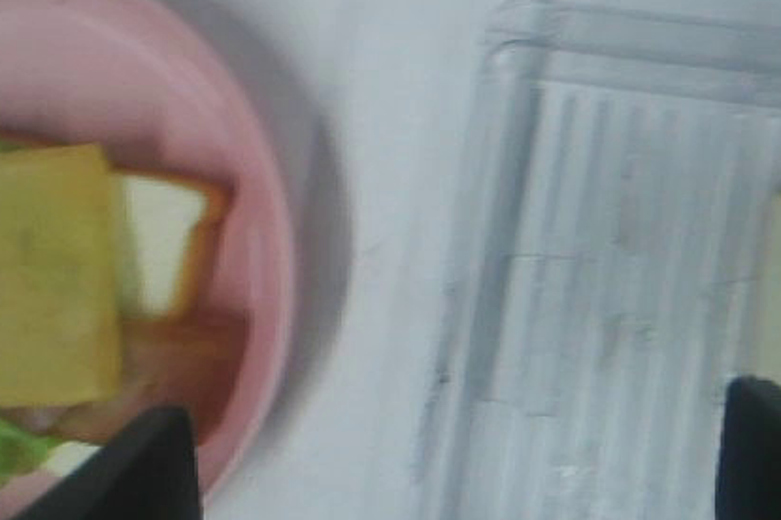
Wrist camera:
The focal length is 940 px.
1. Range to the pink plate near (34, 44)?
(A) 66 centimeters (B) 16 centimeters (C) 32 centimeters (D) 135 centimeters
C
2. Shift the hand to face the pink plate: how much over and up or down?
(A) right: 13 centimeters, up: 1 centimeter (B) left: 13 centimeters, up: 1 centimeter
B
